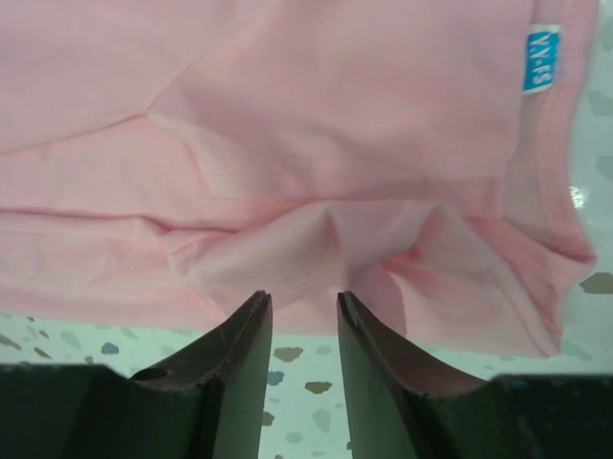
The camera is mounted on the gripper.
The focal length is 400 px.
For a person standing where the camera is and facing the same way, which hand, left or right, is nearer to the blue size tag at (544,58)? right
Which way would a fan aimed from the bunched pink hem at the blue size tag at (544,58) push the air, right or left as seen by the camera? right
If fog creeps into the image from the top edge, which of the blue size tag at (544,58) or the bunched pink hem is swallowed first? the blue size tag
